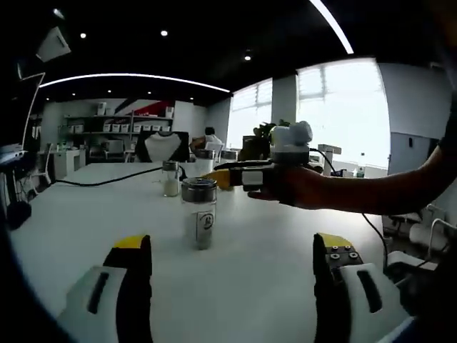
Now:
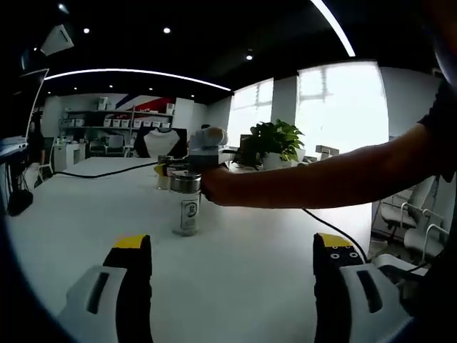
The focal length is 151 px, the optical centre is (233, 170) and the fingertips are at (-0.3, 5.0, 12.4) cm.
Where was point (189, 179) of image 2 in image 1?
[204, 188]
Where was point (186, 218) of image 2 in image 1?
[201, 230]
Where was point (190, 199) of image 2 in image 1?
[206, 210]
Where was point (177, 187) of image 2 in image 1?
[190, 197]
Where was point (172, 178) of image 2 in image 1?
[184, 187]
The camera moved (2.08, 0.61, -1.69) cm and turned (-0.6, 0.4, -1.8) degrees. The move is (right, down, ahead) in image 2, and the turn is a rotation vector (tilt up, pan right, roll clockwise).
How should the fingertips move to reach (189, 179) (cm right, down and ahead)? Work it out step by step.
Same point in image 1: (204, 188)
Lens distortion: too large to triangulate
Depth ≈ 18.2 cm
Right of the camera ≈ -5.5 cm
Down from the camera ≈ 1.1 cm
From the fingertips = (right, down, depth) - fingertips = (-5.5, 1.1, 18.2) - (-0.3, 5.0, 12.4) = (-5.2, -3.9, 5.8) cm
Would the fingertips close on that exact spot? no
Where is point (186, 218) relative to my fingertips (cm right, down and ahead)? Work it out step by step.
Same point in image 1: (201, 230)
Lens distortion: too large to triangulate
Depth ≈ 18.4 cm
Right of the camera ≈ -6.2 cm
Down from the camera ≈ 6.2 cm
From the fingertips = (right, down, depth) - fingertips = (-6.2, 6.2, 18.4) - (-0.3, 5.0, 12.4) = (-5.9, 1.2, 6.0) cm
Would the fingertips close on that exact spot? no
